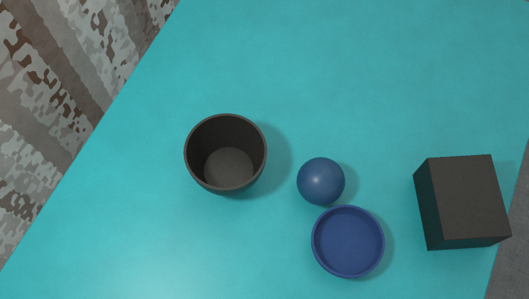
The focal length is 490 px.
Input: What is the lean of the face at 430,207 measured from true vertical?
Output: 0 deg
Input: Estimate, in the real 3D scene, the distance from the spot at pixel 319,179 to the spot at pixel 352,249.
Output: 3.7 inches
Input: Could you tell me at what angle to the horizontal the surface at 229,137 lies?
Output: 74 deg
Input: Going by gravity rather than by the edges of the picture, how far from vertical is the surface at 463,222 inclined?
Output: 90 deg
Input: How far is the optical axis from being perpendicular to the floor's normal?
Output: 67 deg
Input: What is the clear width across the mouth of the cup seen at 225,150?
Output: 3.4 inches
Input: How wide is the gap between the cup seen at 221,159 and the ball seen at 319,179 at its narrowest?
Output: 1.6 inches
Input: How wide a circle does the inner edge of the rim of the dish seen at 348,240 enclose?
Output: 3.0 inches
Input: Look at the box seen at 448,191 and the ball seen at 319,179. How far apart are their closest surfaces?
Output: 3.6 inches
